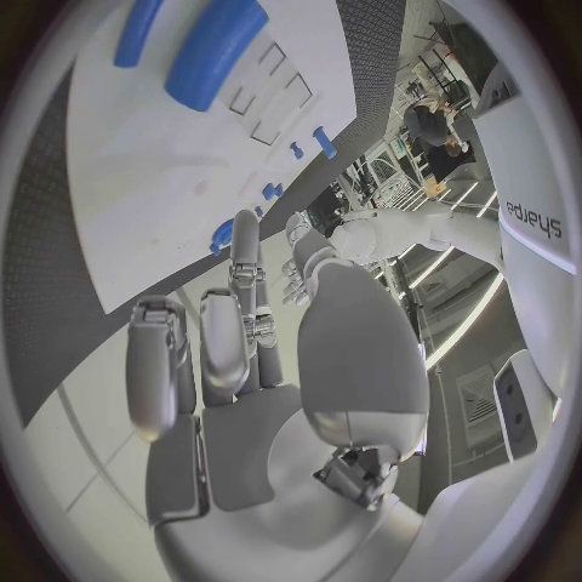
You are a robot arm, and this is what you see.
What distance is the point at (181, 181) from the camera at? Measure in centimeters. 13.6
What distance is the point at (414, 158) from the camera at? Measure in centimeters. 198.3
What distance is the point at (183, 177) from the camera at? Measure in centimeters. 13.5
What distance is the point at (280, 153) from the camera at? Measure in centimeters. 21.8
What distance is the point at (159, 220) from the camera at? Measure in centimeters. 15.2
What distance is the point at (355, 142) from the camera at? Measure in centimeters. 37.1
